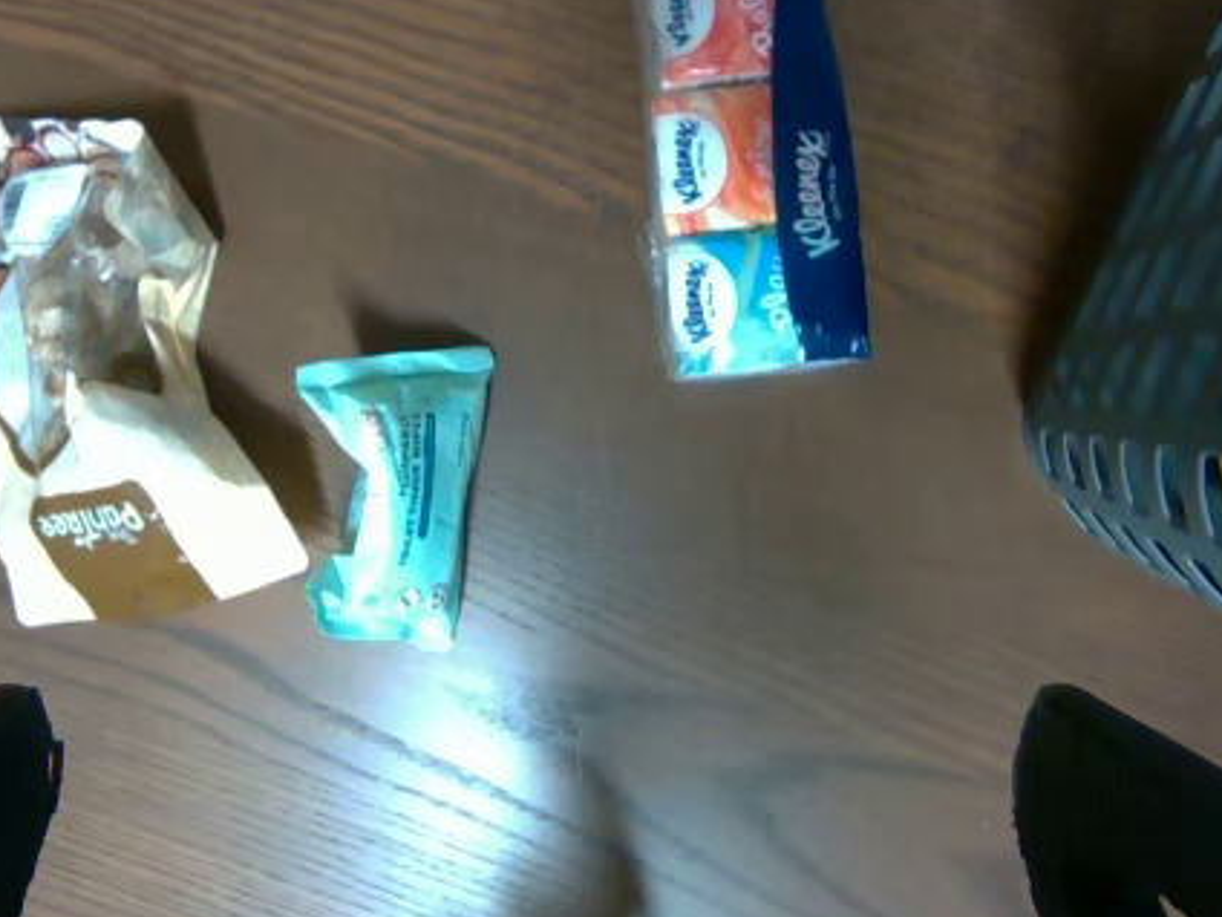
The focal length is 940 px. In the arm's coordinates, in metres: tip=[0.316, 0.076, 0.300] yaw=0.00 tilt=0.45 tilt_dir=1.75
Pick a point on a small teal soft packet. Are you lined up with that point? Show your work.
Small teal soft packet: pixel (396, 405)
Spot straight below the gripper: (553, 477)
Gap right in the picture ≈ -0.061 m
Gap up in the picture ≈ 0.031 m
Picture right, in the arm's axes = (cos(yaw), sin(yaw)) = (cos(0.00), sin(0.00)) = (1.000, 0.000)
Picture up, in the arm's axes = (-sin(yaw), cos(yaw)) = (0.000, 1.000)
Move = gap right · picture right + gap up · picture up = -0.061 · (1.000, 0.000) + 0.031 · (0.000, 1.000) = (-0.061, 0.031) m
Goal = tip + move = (0.316, 0.076) + (-0.061, 0.031) = (0.255, 0.107) m
Distance to move = √((-0.061)² + 0.031²) = 0.068 m
Lined up (within 0.02 m)? 0.068 ≥ 0.02, so no
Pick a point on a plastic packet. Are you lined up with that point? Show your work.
Plastic packet: pixel (756, 220)
Spot straight below the gripper: (553, 477)
Gap right in the picture ≈ 0.073 m
Gap up in the picture ≈ 0.100 m
Picture right, in the arm's axes = (cos(yaw), sin(yaw)) = (cos(0.00), sin(0.00)) = (1.000, 0.000)
Picture up, in the arm's axes = (-sin(yaw), cos(yaw)) = (0.000, 1.000)
Move = gap right · picture right + gap up · picture up = 0.073 · (1.000, 0.000) + 0.100 · (0.000, 1.000) = (0.073, 0.100) m
Goal = tip + move = (0.316, 0.076) + (0.073, 0.100) = (0.389, 0.176) m
Distance to move = √(0.073² + 0.100²) = 0.124 m
Lined up (within 0.02 m)? 0.124 ≥ 0.02, so no
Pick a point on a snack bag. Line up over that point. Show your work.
Snack bag: pixel (139, 529)
Spot straight below the gripper: (553, 477)
Gap right in the picture ≈ -0.168 m
Gap up in the picture ≈ -0.021 m
Picture right, in the arm's axes = (cos(yaw), sin(yaw)) = (cos(0.00), sin(0.00)) = (1.000, 0.000)
Picture up, in the arm's axes = (-sin(yaw), cos(yaw)) = (0.000, 1.000)
Move = gap right · picture right + gap up · picture up = -0.168 · (1.000, 0.000) + (-0.021) · (0.000, 1.000) = (-0.168, -0.021) m
Goal = tip + move = (0.316, 0.076) + (-0.168, -0.021) = (0.148, 0.055) m
Distance to move = √((-0.168)² + (-0.021)²) = 0.169 m
Lined up to begin with (within 0.02 m)? 0.169 ≥ 0.02, so no
